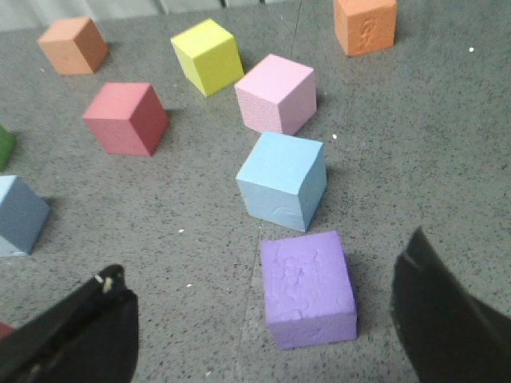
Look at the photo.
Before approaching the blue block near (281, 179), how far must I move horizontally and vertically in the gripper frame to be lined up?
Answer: To center the blue block near (281, 179) on the tool axis, the gripper moves 1.9cm to the right and 4.2cm down.
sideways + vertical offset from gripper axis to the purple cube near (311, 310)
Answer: The gripper should go 3.4cm to the right and 9.6cm down.
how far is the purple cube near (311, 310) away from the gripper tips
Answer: About 15.2cm straight-line.
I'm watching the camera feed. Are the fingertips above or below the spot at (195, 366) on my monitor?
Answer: In the 2D image, the fingertips are above the spot at (195, 366).
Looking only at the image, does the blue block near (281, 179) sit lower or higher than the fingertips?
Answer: The blue block near (281, 179) is higher in the image.
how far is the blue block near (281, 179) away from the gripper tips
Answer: About 21.5cm straight-line.
